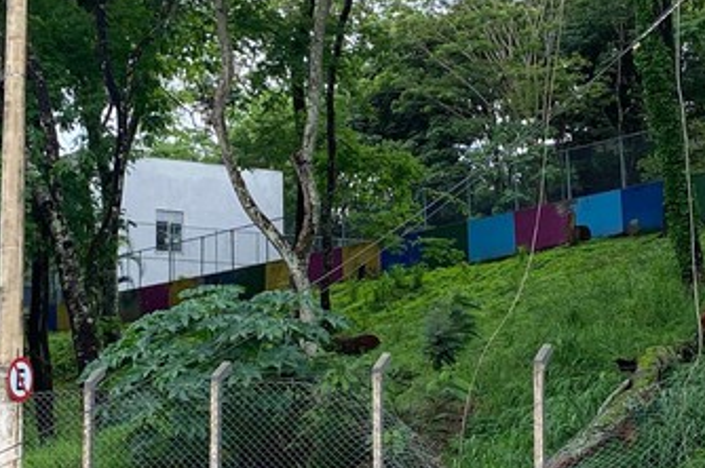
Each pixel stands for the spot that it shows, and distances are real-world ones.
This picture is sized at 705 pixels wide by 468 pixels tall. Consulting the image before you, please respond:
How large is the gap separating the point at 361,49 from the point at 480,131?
14.5 meters

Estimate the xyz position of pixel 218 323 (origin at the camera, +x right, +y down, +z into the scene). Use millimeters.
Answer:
(-1738, 1165, 16647)

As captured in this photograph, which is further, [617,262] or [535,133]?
[535,133]

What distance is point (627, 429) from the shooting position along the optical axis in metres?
14.8

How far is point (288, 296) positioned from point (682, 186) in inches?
378

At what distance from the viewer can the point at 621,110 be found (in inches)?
1720

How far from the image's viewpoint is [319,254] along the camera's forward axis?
41.7 m

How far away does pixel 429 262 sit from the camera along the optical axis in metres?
37.0

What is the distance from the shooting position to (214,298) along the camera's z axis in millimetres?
17204

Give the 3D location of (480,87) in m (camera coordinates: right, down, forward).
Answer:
(4.54, -5.21, 45.57)

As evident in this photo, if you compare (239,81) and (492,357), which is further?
(239,81)

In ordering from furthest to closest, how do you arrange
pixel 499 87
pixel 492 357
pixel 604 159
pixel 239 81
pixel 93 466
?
pixel 499 87, pixel 604 159, pixel 239 81, pixel 492 357, pixel 93 466

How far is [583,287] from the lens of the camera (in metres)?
26.8

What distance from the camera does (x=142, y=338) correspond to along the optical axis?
1707 centimetres

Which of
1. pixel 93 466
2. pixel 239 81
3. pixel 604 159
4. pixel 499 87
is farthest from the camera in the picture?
pixel 499 87

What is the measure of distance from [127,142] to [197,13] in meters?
3.17

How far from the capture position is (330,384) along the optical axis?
15.1 meters

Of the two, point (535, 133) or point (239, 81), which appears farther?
point (535, 133)

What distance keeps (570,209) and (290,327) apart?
21194 millimetres

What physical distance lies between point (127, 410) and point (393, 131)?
114ft

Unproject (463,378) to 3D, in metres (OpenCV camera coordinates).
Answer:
(1.79, 2.33, 20.57)

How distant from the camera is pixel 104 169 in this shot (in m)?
28.8

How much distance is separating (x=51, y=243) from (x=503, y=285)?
454 inches
